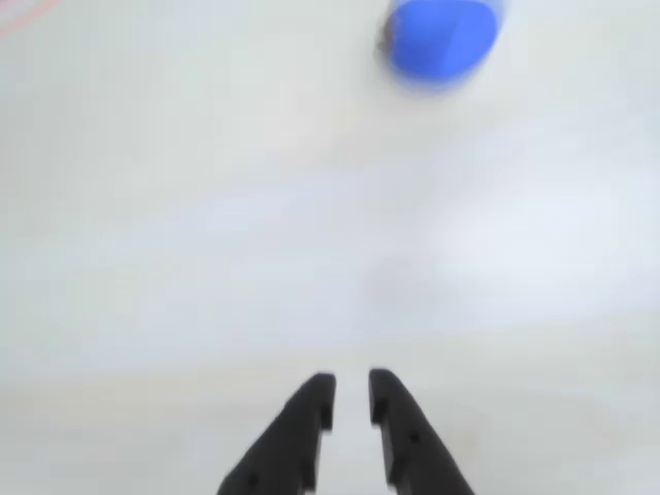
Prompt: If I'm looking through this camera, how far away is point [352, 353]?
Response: 20.4 centimetres.

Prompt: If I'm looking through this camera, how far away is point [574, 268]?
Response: 18.1 centimetres.

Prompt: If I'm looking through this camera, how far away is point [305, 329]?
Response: 21.4 centimetres.

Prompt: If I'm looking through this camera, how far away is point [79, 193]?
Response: 27.4 centimetres.

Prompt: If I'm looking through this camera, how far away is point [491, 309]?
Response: 18.9 centimetres.

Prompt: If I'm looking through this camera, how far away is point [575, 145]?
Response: 18.7 centimetres.

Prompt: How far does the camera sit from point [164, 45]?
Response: 27.7 centimetres.

